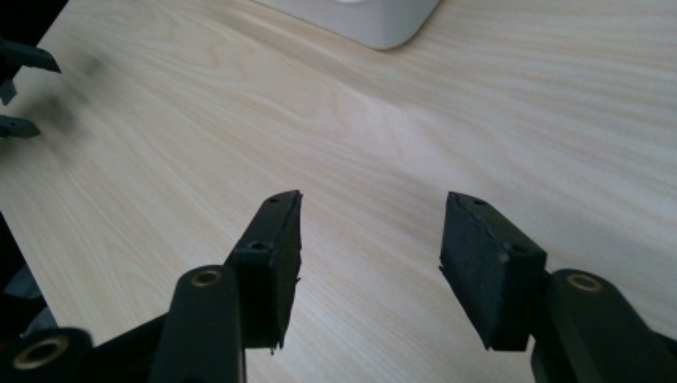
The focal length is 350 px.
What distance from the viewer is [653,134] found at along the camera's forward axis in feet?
0.474

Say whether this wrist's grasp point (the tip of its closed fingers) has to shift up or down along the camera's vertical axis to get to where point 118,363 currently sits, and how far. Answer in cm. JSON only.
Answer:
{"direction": "down", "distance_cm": 2.3}

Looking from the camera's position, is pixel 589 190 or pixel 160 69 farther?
pixel 160 69

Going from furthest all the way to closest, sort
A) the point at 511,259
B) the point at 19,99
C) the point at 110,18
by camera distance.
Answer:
the point at 19,99 → the point at 110,18 → the point at 511,259

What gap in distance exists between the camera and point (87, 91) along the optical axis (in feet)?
1.195

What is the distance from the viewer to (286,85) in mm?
243

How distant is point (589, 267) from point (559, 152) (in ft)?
0.170

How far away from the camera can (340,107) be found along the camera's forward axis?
0.217 metres

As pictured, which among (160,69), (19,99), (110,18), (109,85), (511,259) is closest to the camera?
(511,259)

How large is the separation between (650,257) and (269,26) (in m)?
0.271

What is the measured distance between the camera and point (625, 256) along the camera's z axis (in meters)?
0.136

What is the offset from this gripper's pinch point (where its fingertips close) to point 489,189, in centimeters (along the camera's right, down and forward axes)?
(6.3, -0.8, 5.3)

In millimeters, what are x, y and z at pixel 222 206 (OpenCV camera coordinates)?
(-77, 10, 233)

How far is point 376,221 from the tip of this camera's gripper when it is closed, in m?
0.073

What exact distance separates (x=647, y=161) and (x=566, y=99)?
4.2cm

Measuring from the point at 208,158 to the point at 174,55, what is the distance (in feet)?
0.425

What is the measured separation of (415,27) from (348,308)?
15.9 cm

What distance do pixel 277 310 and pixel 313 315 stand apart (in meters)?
0.117

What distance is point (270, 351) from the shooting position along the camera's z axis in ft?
0.606

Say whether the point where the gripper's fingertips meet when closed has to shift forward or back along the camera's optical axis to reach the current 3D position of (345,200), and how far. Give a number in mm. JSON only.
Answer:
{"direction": "forward", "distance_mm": 83}

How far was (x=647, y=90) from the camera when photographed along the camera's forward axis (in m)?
0.150

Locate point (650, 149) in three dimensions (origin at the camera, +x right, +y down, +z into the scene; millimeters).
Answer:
(130, -18, 143)

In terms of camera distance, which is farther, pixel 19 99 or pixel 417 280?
pixel 19 99

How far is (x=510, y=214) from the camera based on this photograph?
15.8 centimetres

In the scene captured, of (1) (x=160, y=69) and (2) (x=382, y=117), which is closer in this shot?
(2) (x=382, y=117)

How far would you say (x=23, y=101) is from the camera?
0.424 m

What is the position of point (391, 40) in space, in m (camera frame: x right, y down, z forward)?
(0.031, -0.086, 0.199)
